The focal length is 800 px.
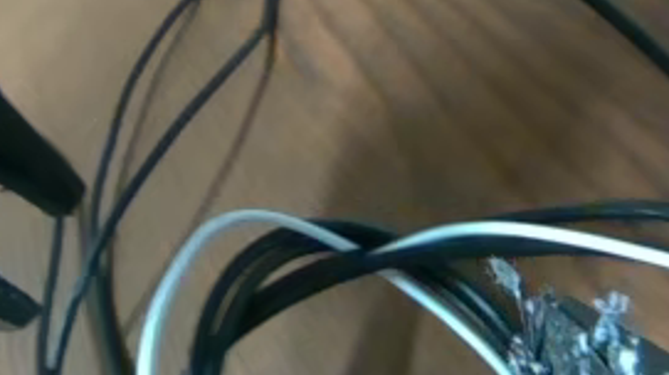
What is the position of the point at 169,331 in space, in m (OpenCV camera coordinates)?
(-0.056, 0.049, 0.273)

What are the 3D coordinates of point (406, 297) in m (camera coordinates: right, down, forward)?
(0.018, 0.030, 0.237)

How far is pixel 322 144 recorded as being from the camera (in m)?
0.286

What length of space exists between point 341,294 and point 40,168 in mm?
103

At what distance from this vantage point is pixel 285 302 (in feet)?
0.687

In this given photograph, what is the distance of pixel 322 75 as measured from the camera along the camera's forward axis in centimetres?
30.5

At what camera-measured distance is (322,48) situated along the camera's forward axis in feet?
1.029

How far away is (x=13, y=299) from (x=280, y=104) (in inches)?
6.20

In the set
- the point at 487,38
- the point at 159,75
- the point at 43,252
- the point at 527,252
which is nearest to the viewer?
the point at 527,252

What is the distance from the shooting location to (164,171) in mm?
322

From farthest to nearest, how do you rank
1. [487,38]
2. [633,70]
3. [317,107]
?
[317,107], [487,38], [633,70]

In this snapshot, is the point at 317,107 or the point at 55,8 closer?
the point at 317,107

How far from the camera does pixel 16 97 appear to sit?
1.395 ft

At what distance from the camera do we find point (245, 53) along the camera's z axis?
33.6cm

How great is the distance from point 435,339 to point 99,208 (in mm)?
164

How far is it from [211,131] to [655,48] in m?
0.158

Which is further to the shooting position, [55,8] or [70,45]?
[55,8]

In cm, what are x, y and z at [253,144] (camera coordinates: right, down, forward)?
(-3.1, -1.6, 30.4)

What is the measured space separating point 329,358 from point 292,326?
0.018 m

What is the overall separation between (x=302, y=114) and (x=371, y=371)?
0.104 m

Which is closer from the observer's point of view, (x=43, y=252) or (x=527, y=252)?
(x=527, y=252)

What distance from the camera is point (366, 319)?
239 millimetres

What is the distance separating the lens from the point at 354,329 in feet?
0.786
